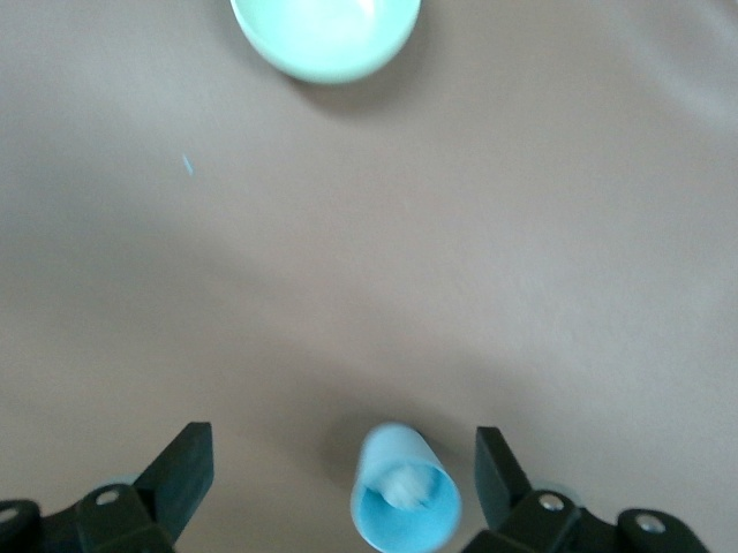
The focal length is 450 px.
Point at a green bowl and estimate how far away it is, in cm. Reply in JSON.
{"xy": [318, 40], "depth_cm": 34.6}
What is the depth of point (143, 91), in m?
0.36
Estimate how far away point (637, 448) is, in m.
0.40
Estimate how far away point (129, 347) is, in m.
0.38
